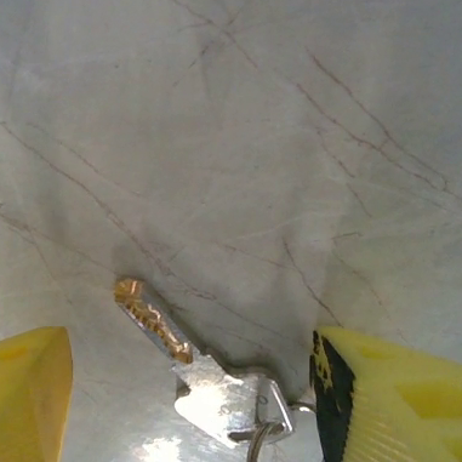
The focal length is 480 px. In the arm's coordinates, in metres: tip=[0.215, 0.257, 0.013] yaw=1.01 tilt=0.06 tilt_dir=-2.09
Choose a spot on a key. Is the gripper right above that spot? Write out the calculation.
Key: at (163, 326)
Spot straight below the gripper: (190, 339)
Gap right in the picture ≈ -0.005 m
Gap up in the picture ≈ 0.003 m
Picture right, in the arm's axes = (cos(yaw), sin(yaw)) = (cos(1.01), sin(1.01)) = (0.532, 0.847)
Picture up, in the arm's axes = (-sin(yaw), cos(yaw)) = (-0.847, 0.532)
Move = gap right · picture right + gap up · picture up = -0.005 · (0.532, 0.847) + 0.003 · (-0.847, 0.532) = (-0.005, -0.003) m
New position = tip + move = (0.215, 0.257) + (-0.005, -0.003) = (0.210, 0.254) m
Length of the move = √((-0.005)² + (-0.003)²) = 0.006 m
Lined up (within 0.02 m)? 0.006 < 0.02, so yes
